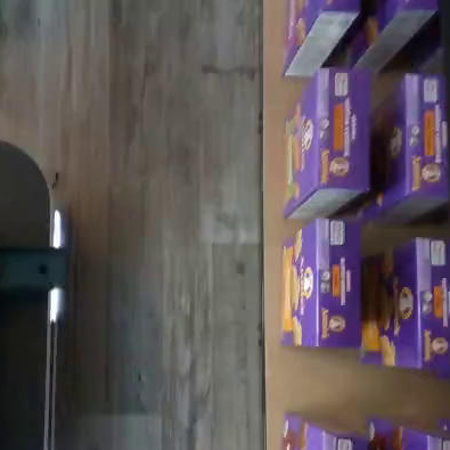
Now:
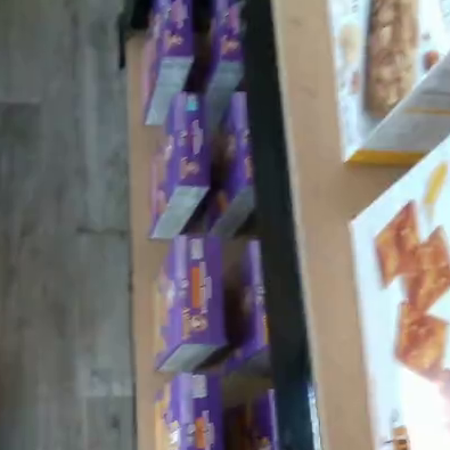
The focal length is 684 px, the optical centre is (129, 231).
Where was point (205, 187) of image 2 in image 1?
[354, 12]
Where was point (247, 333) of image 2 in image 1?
[392, 179]
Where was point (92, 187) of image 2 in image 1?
[221, 20]
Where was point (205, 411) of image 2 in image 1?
[342, 259]
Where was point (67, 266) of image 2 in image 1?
[193, 107]
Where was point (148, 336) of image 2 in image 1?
[278, 182]
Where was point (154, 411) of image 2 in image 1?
[282, 259]
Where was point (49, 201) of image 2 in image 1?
[174, 36]
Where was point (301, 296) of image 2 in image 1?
out of view
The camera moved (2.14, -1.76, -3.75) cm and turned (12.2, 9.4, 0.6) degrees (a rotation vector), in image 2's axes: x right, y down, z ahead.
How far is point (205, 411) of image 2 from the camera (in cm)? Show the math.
Same point in image 1: (342, 259)
Lens distortion: small
With the camera's turn undone = (342, 259) rotated by (-12.2, -9.4, -0.6) degrees = (229, 403)
Disparity in x = 229 − 205 = 24 px
Pixels from centre = 229 − 129 = 100 px
Depth = (focal length × move right − pixels from centre × move ahead) ÷ disparity = (684 × 2.14 − 100 × (-3.75)) ÷ 24 = (1463.76 − (-375)) ÷ 24 = 1838.76 ÷ 24 = 76.6 cm
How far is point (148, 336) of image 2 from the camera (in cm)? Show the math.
Same point in image 1: (278, 182)
Lens distortion: small
With the camera's turn undone = (278, 182) rotated by (-12.2, -9.4, -0.6) degrees = (164, 327)
Disparity in x = 164 − 148 = 16 px
Pixels from centre = 164 − 129 = 35 px
Depth = (focal length × move right − pixels from centre × move ahead) ÷ disparity = (684 × 2.14 − 35 × (-3.75)) ÷ 16 = (1463.76 − (-131.25)) ÷ 16 = 1595.01 ÷ 16 = 99.7 cm
